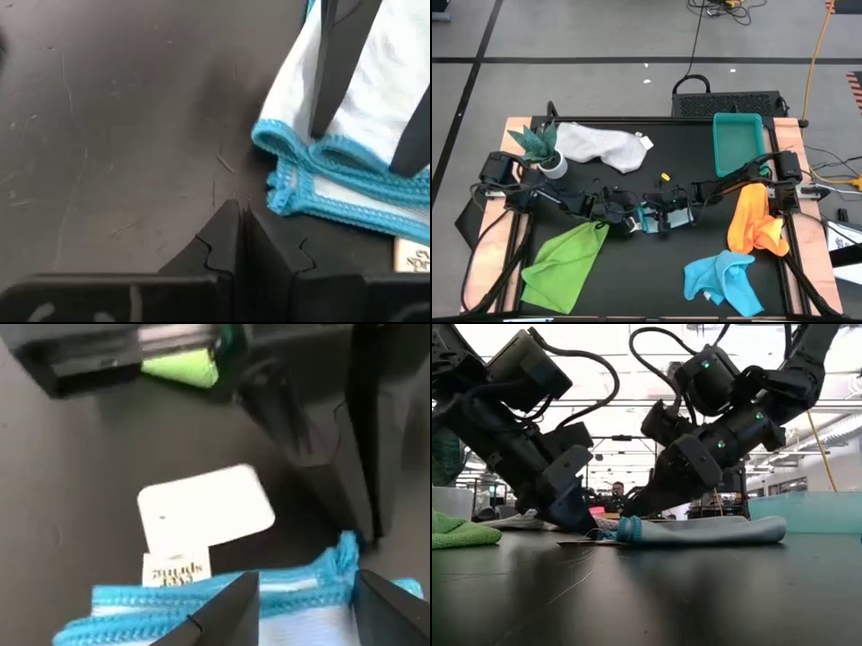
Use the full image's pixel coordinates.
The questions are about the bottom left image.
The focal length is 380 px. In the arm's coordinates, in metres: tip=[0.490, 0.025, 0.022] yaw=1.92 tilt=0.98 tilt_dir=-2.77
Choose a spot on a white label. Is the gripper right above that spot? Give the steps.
White label: pixel (205, 510)
Going straight down, the gripper lands at: (304, 611)
Error right in the image ≈ -0.038 m
Error up in the image ≈ 0.048 m
Image right, in the arm's axes = (cos(yaw), sin(yaw)) = (cos(1.92), sin(1.92)) = (-0.342, 0.940)
Image up, in the arm's axes = (-sin(yaw), cos(yaw)) = (-0.940, -0.342)
Move = error right · image right + error up · image up = -0.038 · (-0.342, 0.940) + 0.048 · (-0.940, -0.342) = (-0.032, -0.052) m
Target = tip + move = (0.490, 0.025) + (-0.032, -0.052) = (0.458, -0.027) m
Length of the move = √((-0.032)² + (-0.052)²) = 0.061 m
Lined up (within 0.02 m)? 0.061 ≥ 0.02, so no
